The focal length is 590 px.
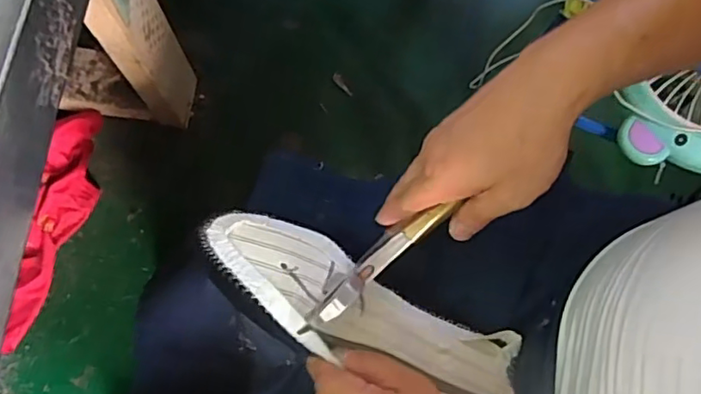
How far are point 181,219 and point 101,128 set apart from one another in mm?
211

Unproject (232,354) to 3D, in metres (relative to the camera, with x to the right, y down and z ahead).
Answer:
(-0.107, 0.143, 0.534)

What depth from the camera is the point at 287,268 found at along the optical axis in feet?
1.391

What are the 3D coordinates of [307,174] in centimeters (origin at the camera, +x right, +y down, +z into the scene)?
(-3.8, -2.0, 53.0)

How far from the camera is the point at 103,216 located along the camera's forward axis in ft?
3.384

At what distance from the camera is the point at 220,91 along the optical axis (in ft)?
3.465

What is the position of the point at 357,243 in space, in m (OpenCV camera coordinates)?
(0.006, 0.037, 0.465)

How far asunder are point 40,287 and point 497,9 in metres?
0.980

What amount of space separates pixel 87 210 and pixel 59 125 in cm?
14.8

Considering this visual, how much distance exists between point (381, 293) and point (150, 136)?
73.0 cm

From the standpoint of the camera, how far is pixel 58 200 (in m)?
1.011

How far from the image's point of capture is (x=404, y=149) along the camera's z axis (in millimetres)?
1099

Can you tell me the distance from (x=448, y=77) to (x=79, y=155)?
68.4cm

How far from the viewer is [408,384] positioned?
358 millimetres

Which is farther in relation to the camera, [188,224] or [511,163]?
[188,224]

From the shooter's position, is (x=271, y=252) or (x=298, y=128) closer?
(x=271, y=252)

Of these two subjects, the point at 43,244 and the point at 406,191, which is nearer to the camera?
the point at 406,191

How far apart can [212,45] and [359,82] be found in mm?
273

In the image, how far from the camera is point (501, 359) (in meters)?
0.432

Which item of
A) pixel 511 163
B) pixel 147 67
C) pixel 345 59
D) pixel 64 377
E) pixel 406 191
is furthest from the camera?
pixel 345 59

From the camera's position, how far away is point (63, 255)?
1013mm

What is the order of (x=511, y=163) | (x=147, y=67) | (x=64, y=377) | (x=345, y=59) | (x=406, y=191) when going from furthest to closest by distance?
(x=345, y=59) → (x=64, y=377) → (x=147, y=67) → (x=406, y=191) → (x=511, y=163)

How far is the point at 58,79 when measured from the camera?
387 millimetres
